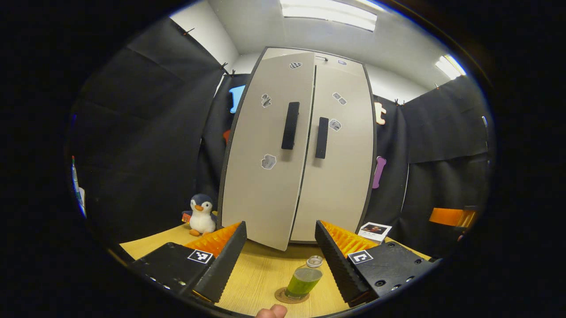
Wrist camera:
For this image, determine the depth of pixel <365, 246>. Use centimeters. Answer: 7.9 cm
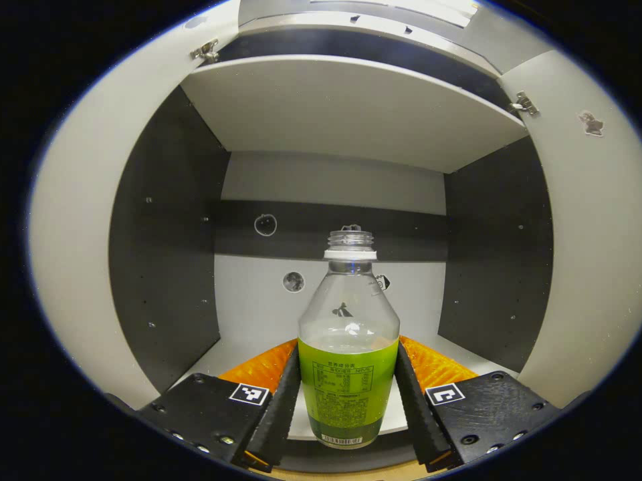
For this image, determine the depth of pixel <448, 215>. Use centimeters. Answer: 40.2 cm
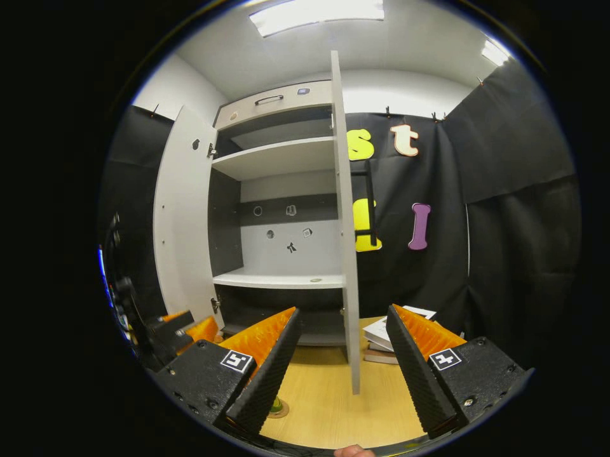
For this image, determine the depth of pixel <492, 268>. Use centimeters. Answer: 62.2 cm
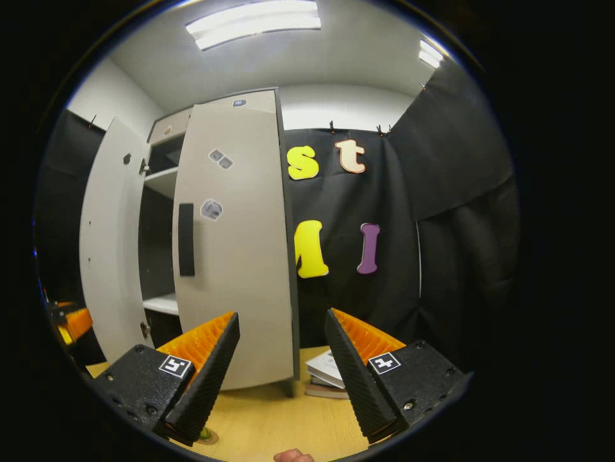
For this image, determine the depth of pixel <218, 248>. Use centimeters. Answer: 35.9 cm
